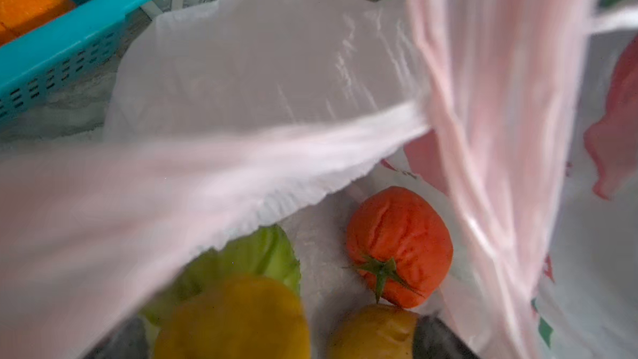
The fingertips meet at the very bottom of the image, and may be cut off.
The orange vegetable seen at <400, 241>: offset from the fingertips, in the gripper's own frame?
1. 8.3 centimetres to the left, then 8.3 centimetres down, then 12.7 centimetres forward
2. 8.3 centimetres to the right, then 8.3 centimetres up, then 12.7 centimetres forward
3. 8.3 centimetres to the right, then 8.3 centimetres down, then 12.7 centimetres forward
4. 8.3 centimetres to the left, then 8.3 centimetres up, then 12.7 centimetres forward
3
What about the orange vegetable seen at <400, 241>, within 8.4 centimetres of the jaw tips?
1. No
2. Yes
1
